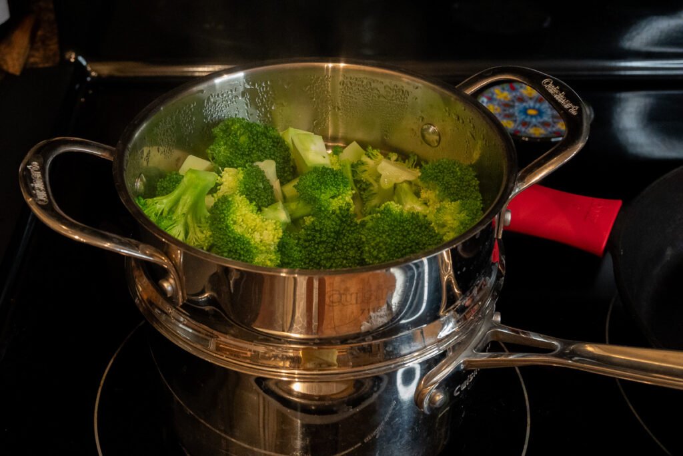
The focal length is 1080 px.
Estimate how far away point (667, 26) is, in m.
0.746
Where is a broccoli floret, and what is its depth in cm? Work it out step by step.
Location: (249, 146)
Edge pixels: (214, 137), (291, 158)
Span in the image = √((291 − 214)² + (158 − 137)²) = 80 px
Actual span ≈ 4.4 cm
Depth = focal length × actual span ÷ span in the image = 1080 × 4.4 ÷ 80 = 59.4 cm
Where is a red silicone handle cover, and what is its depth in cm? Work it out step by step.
Location: (564, 217)
Edge pixels: (508, 207), (612, 226)
Span in the image = √((612 − 508)² + (226 − 207)²) = 106 px
Actual span ≈ 6.3 cm
Depth = focal length × actual span ÷ span in the image = 1080 × 6.3 ÷ 106 = 64.2 cm
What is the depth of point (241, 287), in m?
0.479
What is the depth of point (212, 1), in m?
0.718
